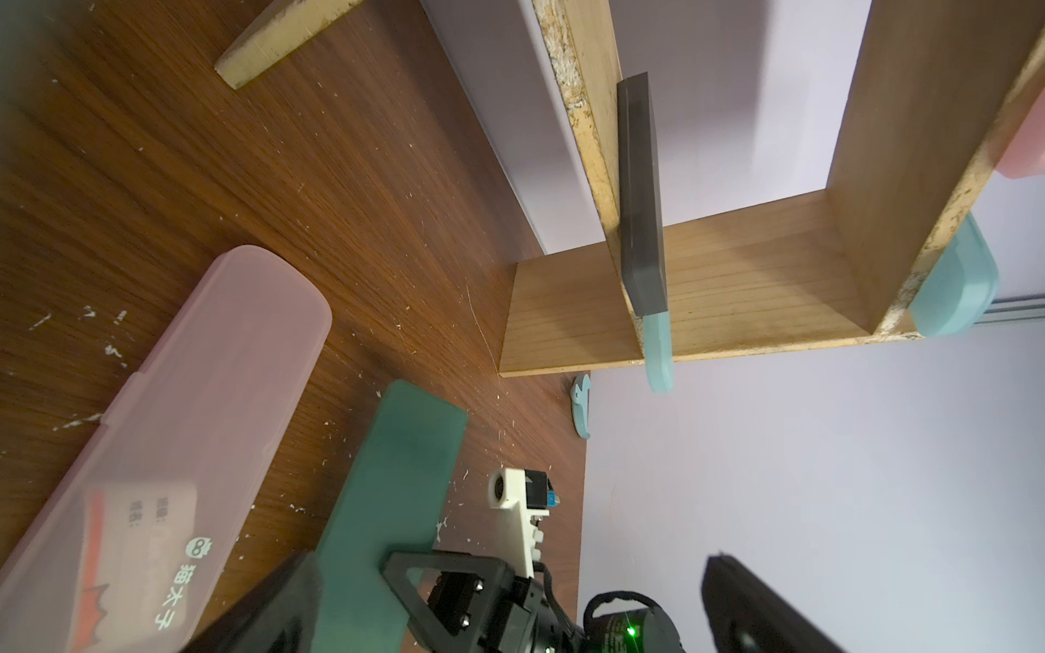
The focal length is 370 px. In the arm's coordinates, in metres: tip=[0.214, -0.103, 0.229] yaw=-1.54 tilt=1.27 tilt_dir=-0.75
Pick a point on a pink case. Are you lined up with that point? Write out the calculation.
Pink case: pixel (110, 572)
Where the gripper would land, going straight down: (142, 522)
Gap right in the picture ≈ -0.007 m
Gap up in the picture ≈ -0.019 m
Picture right, in the arm's axes = (cos(yaw), sin(yaw)) = (cos(-1.54), sin(-1.54)) = (0.031, -1.000)
Picture up, in the arm's axes = (-sin(yaw), cos(yaw)) = (1.000, 0.031)
Move = gap right × picture right + gap up × picture up = -0.007 × (0.031, -1.000) + (-0.019) × (1.000, 0.031) = (-0.019, 0.006) m
Target = tip + move = (0.214, -0.103) + (-0.019, 0.006) = (0.195, -0.097) m
Distance to move = √((-0.019)² + 0.006²) = 0.01992 m
Lined up (within 0.02 m)? 0.01992 < 0.02, so yes
